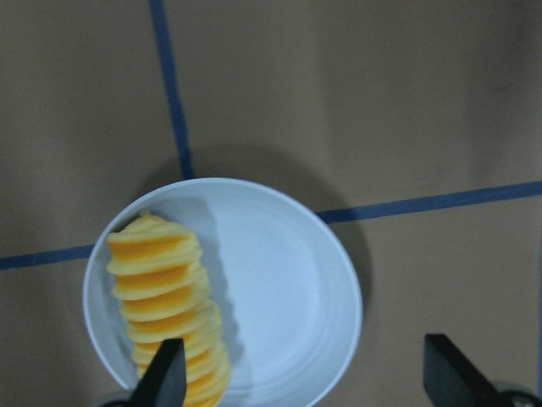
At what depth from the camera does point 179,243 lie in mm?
265

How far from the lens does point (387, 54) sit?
25.1cm

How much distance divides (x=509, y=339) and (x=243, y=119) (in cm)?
25.6

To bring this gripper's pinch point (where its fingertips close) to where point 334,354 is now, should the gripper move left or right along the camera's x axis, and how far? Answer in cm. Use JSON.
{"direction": "right", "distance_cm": 3.4}

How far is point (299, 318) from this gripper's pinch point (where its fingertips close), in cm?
14.7

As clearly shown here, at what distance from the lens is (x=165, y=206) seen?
0.890 feet

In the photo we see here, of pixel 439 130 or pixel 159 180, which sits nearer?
pixel 439 130

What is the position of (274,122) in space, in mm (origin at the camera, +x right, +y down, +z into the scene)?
(1, -55, 268)

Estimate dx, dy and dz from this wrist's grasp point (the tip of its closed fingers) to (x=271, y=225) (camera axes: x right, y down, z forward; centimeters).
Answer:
(-1.3, -4.2, 12.2)

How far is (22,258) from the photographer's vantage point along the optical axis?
312 mm

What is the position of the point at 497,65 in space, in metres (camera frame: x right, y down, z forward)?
(0.142, -0.087, 0.248)

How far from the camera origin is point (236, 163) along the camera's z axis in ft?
0.91

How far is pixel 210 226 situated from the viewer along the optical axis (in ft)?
0.94

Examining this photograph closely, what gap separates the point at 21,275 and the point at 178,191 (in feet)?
0.54

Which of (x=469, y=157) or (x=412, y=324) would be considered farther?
(x=412, y=324)

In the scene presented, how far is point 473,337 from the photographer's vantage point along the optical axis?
0.30m

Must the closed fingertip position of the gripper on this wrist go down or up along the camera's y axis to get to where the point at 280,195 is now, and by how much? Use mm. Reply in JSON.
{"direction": "up", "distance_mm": 63}

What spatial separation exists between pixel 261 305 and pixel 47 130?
20.2 centimetres

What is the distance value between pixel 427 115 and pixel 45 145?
0.881ft

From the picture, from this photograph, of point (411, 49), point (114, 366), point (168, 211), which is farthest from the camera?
point (114, 366)

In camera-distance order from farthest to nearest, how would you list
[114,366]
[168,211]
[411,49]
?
[114,366]
[168,211]
[411,49]

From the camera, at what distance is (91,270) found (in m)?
0.28

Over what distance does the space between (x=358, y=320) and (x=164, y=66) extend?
0.715 ft

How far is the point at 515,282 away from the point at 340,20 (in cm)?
22.0

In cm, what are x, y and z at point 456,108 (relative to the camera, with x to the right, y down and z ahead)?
(12.0, -6.2, 25.6)

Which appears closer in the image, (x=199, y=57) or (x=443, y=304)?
(x=199, y=57)

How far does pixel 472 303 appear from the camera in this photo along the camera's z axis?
290 millimetres
